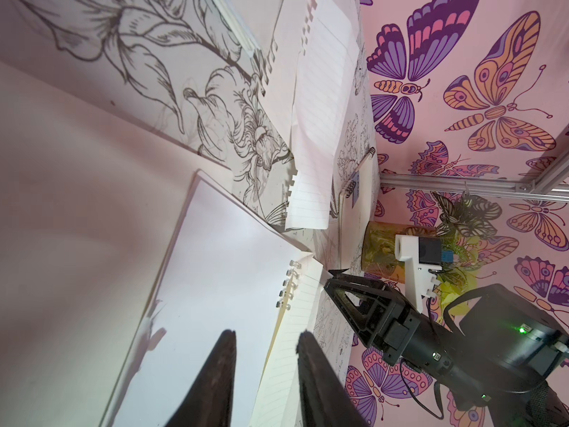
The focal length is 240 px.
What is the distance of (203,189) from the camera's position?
127 mm

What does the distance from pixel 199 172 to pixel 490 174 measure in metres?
0.879

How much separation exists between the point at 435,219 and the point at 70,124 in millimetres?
907

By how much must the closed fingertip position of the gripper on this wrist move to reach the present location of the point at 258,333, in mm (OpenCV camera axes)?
(-18, 49, 114)

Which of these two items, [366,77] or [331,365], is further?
[366,77]

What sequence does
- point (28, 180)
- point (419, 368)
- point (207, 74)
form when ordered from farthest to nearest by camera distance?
point (419, 368)
point (207, 74)
point (28, 180)

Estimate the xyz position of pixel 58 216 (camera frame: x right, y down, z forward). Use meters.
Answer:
(-0.077, 0.001, 0.077)

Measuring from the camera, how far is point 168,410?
130 millimetres

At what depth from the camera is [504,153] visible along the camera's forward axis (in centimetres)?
63.4

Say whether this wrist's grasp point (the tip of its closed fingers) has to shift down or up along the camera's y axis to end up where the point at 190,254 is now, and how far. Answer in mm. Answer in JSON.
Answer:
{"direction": "up", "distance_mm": 28}

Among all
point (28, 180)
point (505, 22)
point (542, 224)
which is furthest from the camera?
point (542, 224)

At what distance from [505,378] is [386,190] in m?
0.681

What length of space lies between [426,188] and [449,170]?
0.083 meters

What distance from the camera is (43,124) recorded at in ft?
0.231

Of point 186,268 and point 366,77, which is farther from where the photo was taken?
point 366,77

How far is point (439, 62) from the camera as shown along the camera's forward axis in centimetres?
45.6

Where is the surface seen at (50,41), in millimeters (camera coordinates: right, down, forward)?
(-73, -51, 69)

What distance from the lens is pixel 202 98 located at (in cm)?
12.5

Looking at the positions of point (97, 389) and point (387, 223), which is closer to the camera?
point (97, 389)

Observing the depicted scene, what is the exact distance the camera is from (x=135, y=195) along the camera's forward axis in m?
0.098

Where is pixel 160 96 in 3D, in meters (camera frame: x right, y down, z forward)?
(-0.056, -0.050, 0.104)

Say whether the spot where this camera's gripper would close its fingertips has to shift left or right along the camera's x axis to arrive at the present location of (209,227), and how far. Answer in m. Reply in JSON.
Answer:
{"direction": "left", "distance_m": 0.039}

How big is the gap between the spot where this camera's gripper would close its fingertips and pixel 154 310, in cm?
6.1

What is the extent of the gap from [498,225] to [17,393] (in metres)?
0.957

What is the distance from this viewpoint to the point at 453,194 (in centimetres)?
79.0

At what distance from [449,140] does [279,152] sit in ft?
2.037

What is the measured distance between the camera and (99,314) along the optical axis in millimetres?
92
